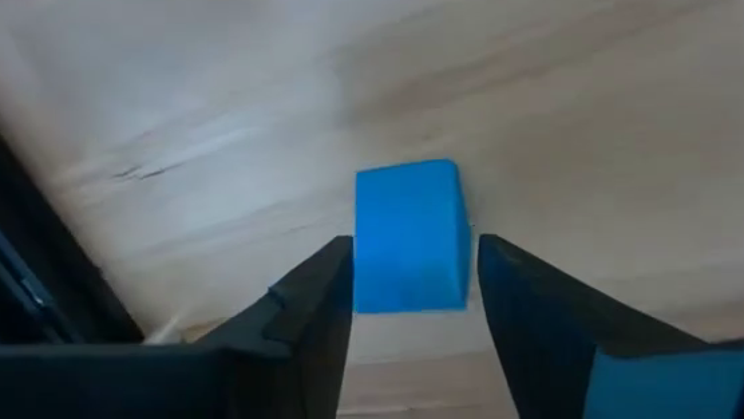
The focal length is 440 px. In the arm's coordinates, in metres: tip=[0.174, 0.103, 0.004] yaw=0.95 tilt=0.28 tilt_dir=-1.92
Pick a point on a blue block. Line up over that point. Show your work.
Blue block: at (408, 234)
Spot straight below the gripper: (423, 251)
Offset right in the image ≈ -0.005 m
Offset up in the image ≈ 0.003 m
Image right, in the arm's axes = (cos(yaw), sin(yaw)) = (cos(0.95), sin(0.95)) = (0.582, 0.813)
Image up, in the arm's axes = (-sin(yaw), cos(yaw)) = (-0.813, 0.582)
Move = offset right × image right + offset up × image up = -0.005 × (0.582, 0.813) + 0.003 × (-0.813, 0.582) = (-0.005, -0.002) m
Goal = tip + move = (0.174, 0.103) + (-0.005, -0.002) = (0.169, 0.101) m
Length of the move = √((-0.005)² + (-0.002)²) = 0.005 m
Lined up before moving (within 0.02 m)? 0.005 < 0.02, so yes
